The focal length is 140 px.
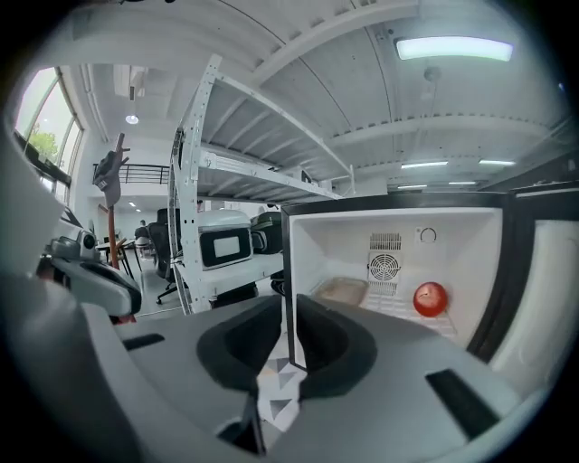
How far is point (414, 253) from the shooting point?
0.967ft

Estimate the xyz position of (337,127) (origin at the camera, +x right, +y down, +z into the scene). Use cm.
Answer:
(89.2, -182.6, 207.8)

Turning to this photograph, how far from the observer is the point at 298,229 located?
0.294 m

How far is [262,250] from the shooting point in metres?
0.777

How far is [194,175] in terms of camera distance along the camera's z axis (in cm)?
35.3

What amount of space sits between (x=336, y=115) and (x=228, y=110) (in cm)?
197.6

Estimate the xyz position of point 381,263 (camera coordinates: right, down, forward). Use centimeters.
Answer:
(26.5, 10.1, 34.2)

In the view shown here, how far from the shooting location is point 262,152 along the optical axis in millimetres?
1141

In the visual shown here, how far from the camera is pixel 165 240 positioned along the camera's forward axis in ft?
3.854

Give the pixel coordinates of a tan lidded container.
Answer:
(340, 290)

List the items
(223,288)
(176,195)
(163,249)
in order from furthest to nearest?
(163,249)
(176,195)
(223,288)

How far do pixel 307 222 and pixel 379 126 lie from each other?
2816 mm

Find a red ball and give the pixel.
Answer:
(431, 297)

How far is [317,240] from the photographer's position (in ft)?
1.211

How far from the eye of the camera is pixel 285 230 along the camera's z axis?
290 millimetres

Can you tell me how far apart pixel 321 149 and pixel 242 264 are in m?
1.110

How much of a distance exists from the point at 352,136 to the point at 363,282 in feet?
9.188

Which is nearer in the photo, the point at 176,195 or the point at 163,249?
the point at 176,195

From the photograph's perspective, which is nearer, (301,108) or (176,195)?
(176,195)
